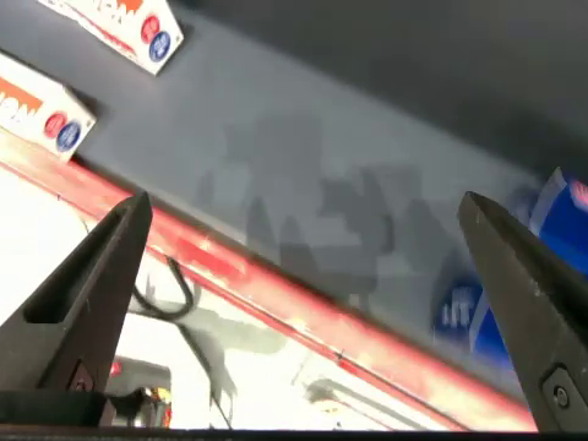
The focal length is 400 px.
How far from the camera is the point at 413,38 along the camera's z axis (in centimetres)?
31.8

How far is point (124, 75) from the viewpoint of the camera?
0.948 feet

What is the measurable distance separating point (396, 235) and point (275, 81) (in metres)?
0.14

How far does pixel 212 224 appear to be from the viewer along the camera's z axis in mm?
265

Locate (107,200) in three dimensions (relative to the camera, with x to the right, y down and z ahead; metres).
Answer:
(-0.129, -0.014, 0.270)

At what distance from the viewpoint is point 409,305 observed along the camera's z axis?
0.26 m

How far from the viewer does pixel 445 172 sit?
0.29m

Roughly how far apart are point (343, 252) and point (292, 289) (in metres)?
0.04

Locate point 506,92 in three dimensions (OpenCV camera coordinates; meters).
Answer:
(0.157, -0.095, 0.310)

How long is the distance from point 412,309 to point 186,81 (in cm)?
22.1

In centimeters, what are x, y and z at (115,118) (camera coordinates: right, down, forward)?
(-12.7, -7.3, 27.9)

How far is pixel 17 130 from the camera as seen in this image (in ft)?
0.76

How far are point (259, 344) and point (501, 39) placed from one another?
11.66 inches

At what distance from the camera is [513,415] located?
0.25 meters

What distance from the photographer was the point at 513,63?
1.043ft

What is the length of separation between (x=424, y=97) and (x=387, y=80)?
1.17 inches

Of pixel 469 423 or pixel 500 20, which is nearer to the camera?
pixel 469 423

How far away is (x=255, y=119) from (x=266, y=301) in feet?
0.42

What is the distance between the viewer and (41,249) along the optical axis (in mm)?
295
